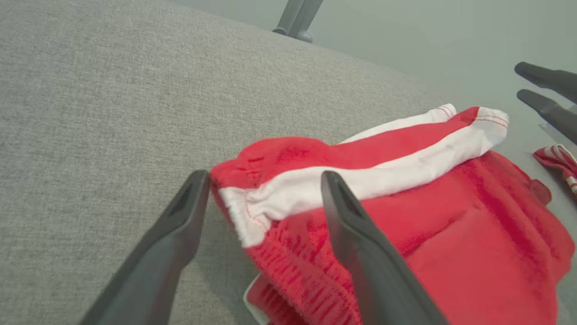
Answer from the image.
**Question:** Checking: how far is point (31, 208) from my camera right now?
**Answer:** roughly 0.098 m

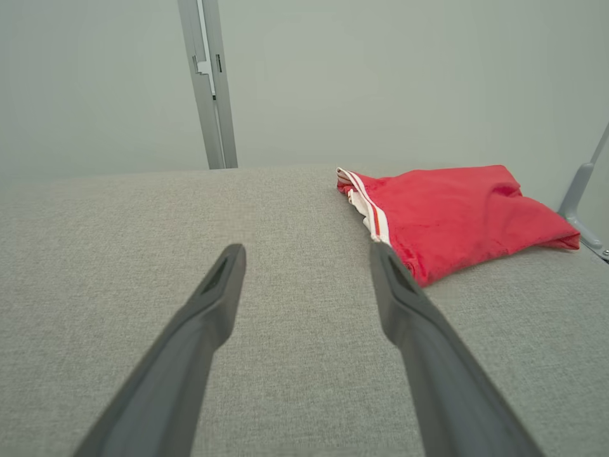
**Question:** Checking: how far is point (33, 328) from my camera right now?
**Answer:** roughly 0.220 m

